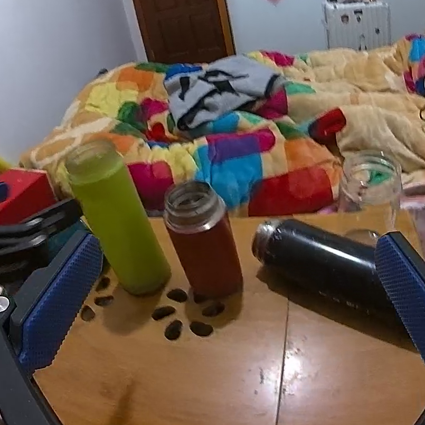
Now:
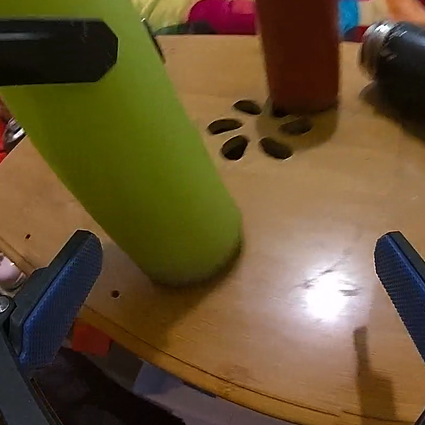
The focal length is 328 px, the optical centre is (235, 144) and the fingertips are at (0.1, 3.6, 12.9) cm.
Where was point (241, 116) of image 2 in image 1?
[173, 303]
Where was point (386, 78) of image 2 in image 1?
[273, 266]
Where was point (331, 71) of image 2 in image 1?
[233, 267]
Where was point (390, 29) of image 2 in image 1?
[273, 230]
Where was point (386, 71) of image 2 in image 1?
[271, 263]
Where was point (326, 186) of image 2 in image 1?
[238, 352]
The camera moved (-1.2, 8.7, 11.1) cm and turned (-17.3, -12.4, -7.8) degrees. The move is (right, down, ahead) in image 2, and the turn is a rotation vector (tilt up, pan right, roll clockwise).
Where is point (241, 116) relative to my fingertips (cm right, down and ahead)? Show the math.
In image 1: (173, 303)
Lens distortion: too large to triangulate
Depth: about 26.5 cm
Right of the camera = (x - centre x) * depth / focal length = (241 - 235) * 26.5 / 328 = 0.5 cm
Down from the camera = (y - centre y) * depth / focal length = (116 - 144) * 26.5 / 328 = -2.3 cm
From the fingertips = (right, down, depth) - fingertips = (0.5, -2.3, 26.5) - (0.1, 3.6, 12.9) = (0.4, -5.9, 13.6) cm
Between the fingers? no
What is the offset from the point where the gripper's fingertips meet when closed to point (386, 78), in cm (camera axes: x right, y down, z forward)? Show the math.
In image 1: (273, 266)
Lens distortion: too large to triangulate
Depth: about 22.2 cm
Right of the camera: about 11.3 cm
Down from the camera: about -4.9 cm
From the fingertips = (right, down, depth) - fingertips = (11.3, -4.9, 22.2) - (0.1, 3.6, 12.9) = (11.2, -8.5, 9.3) cm
Between the fingers? no
